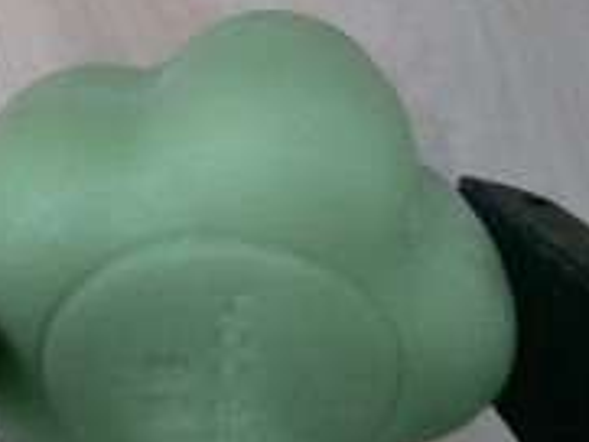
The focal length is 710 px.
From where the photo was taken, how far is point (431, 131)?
160mm

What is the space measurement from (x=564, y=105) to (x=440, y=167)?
0.03m

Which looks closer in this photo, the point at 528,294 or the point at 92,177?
the point at 92,177

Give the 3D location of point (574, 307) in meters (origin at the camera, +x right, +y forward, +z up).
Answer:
(0.028, 0.081, -0.009)

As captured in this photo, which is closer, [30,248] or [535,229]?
[30,248]

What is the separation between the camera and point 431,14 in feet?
0.53

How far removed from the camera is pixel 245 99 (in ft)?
0.21

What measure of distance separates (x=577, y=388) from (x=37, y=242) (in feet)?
0.19

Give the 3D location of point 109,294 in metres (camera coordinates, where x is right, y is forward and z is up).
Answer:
(-0.017, 0.064, -0.007)

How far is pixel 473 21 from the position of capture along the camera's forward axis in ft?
0.53

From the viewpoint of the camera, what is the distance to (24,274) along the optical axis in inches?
2.55

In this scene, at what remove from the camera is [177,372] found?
0.224 feet

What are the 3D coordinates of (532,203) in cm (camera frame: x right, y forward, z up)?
(2.9, 9.6, 0.3)

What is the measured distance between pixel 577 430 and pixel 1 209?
2.46 inches

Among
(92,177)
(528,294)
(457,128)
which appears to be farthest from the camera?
(457,128)

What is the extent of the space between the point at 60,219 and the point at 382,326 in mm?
32

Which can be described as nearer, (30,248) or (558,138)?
(30,248)

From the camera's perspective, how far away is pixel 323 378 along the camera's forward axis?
70 millimetres

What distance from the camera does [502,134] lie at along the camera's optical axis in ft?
0.53

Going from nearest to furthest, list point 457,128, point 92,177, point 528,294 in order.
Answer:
point 92,177, point 528,294, point 457,128

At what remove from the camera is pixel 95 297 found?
0.212ft
